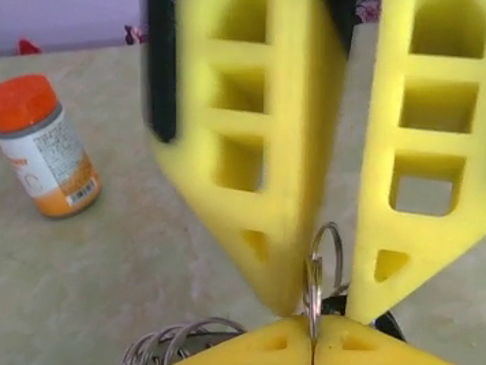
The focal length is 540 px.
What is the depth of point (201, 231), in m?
0.402
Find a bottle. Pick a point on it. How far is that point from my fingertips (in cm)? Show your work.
Where the fingertips would meet: at (313, 311), depth: about 9.5 cm
Bottle: at (23, 112), depth: about 38.2 cm
Forward = object depth - fingertip depth = 38.2 - 9.5 = 28.7 cm
Right of the fingertips: about -20.4 cm
Down from the fingertips: about -5.1 cm
Distance = sqrt(forward^2 + right^2 + down^2) = sqrt(28.7^2 + (-20.4)^2 + (-5.1)^2) = 35.6 cm
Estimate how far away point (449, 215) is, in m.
0.082
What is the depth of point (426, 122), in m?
0.091
